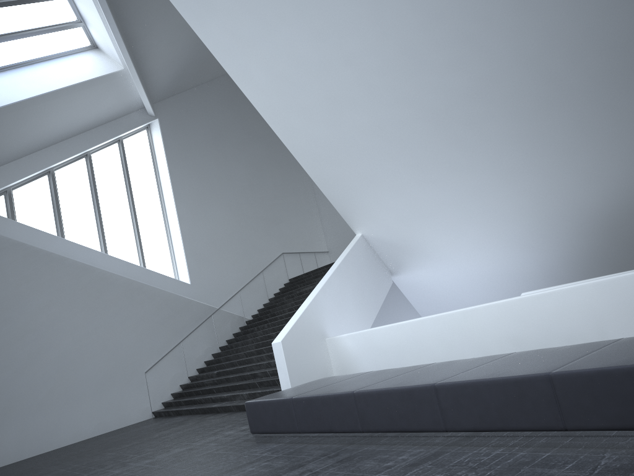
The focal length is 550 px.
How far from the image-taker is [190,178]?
19.3 meters

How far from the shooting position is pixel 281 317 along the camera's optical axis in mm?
17222

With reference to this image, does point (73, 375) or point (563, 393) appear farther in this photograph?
point (73, 375)

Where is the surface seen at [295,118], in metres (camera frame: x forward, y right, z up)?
(12.44, -0.50, 2.70)

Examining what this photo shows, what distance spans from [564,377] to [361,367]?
24.5 feet

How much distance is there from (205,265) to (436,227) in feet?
27.9

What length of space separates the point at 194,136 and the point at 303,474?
16.6 metres

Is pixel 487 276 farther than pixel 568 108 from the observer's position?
Yes

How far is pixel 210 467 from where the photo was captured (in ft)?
21.8

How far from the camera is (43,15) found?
13.3 meters

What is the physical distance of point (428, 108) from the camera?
403 inches

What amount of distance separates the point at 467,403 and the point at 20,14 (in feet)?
43.0

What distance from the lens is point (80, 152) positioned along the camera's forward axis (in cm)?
1601

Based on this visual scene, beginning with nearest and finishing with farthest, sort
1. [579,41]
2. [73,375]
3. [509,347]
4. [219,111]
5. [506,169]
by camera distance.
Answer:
1. [579,41]
2. [509,347]
3. [506,169]
4. [73,375]
5. [219,111]

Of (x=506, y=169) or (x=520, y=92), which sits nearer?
(x=520, y=92)

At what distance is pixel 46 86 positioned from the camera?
13718mm

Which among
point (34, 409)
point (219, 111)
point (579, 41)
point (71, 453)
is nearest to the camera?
point (579, 41)

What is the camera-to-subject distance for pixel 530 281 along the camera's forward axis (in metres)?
14.0

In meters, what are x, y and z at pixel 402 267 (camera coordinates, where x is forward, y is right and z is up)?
(16.70, 2.59, -0.89)

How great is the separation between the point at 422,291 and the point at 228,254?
702 centimetres

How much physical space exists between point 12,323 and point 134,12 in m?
8.43

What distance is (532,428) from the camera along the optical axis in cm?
435

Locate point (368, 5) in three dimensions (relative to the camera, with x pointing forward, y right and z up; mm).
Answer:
(8820, 820, 3725)
